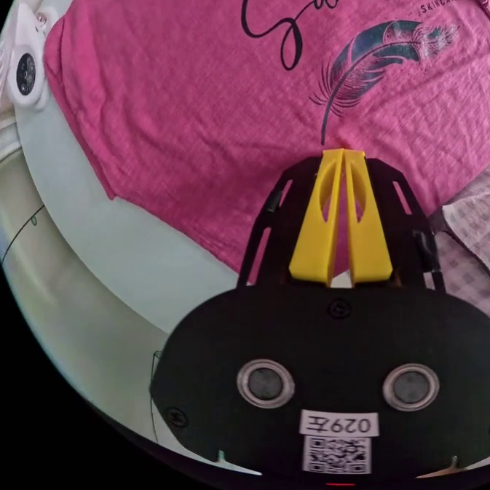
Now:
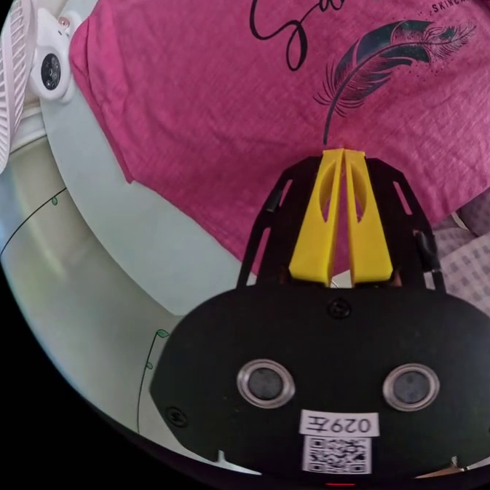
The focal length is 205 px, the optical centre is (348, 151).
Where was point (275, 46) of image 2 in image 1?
[269, 45]
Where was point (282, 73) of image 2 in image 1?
[277, 73]
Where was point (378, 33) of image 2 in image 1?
[372, 33]
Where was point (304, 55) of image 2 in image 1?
[299, 54]
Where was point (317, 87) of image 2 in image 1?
[313, 86]
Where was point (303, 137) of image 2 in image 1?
[300, 139]
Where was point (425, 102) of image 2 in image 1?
[415, 100]
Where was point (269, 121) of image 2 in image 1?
[263, 124]
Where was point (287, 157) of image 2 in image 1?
[283, 160]
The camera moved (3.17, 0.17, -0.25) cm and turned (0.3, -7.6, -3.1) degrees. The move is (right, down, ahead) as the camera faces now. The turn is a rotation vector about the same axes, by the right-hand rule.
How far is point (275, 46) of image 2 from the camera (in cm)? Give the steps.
Match in image 1: (269, 45)
Lens distortion: too large to triangulate
Estimated depth ~ 21.9 cm
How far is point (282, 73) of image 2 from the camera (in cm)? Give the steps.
Match in image 1: (277, 73)
Lens distortion: too large to triangulate
Estimated depth ~ 23.1 cm
